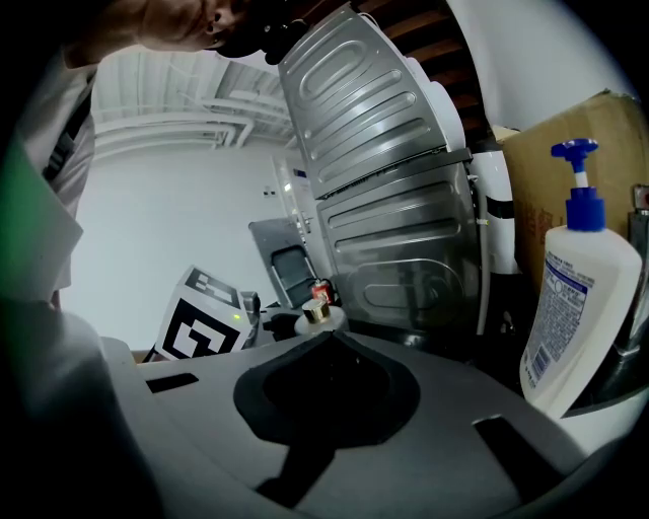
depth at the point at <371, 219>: 448 mm
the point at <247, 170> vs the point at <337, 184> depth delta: 1211 mm
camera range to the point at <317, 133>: 458 mm
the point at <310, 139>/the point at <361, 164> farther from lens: The point at <310, 139>
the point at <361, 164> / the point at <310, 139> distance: 243 mm
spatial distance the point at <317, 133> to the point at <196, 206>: 1572 mm
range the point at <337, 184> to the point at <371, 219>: 168 mm
